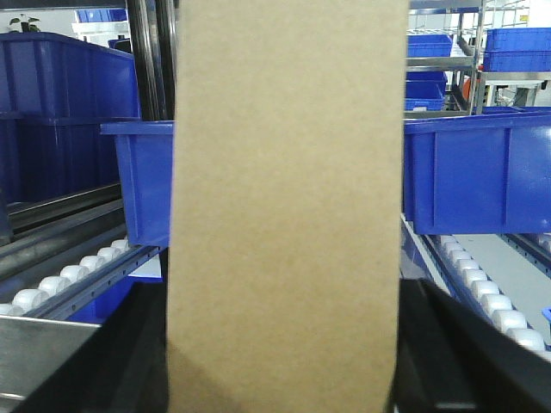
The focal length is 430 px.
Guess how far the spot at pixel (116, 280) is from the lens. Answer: 564 millimetres
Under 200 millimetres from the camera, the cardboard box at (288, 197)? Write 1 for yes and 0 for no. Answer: 1
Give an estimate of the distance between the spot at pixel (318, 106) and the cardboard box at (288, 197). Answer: 19 millimetres
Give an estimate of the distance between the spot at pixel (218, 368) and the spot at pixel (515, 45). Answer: 3035 millimetres
